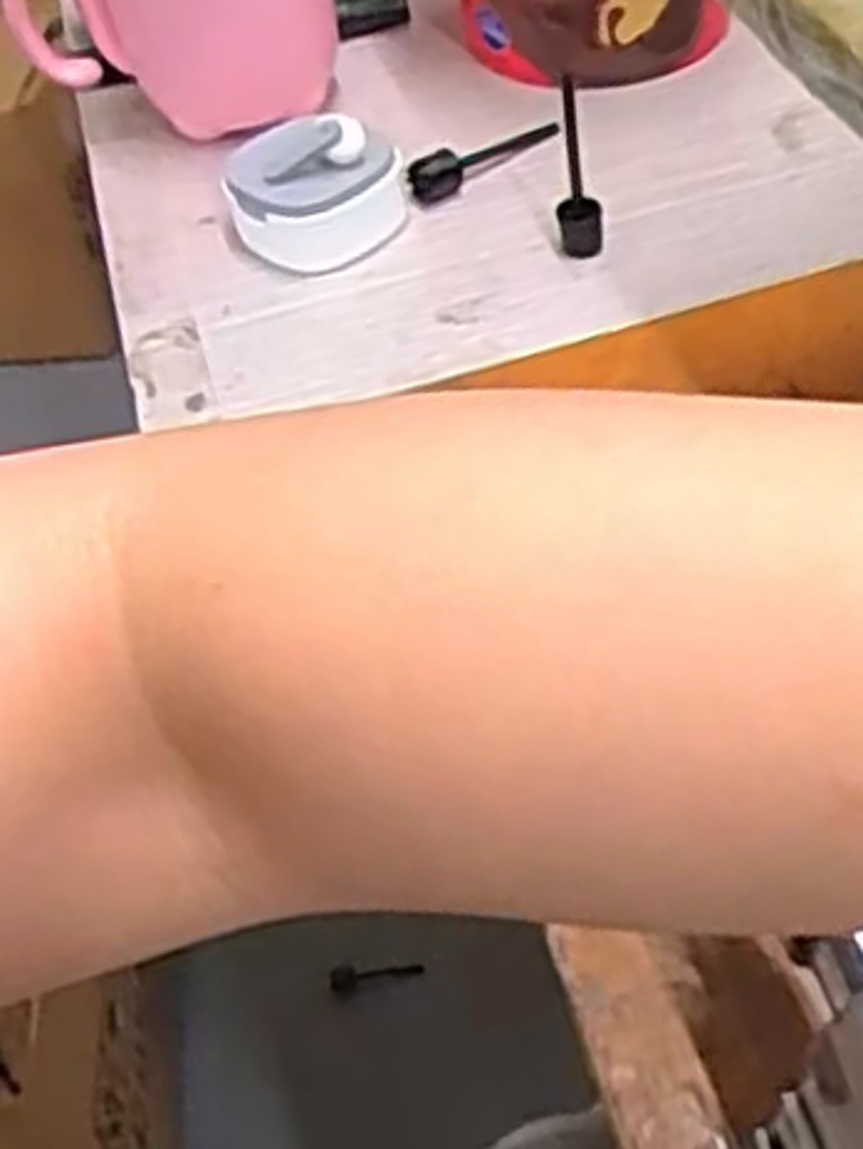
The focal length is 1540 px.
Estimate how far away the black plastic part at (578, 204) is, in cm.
50.4
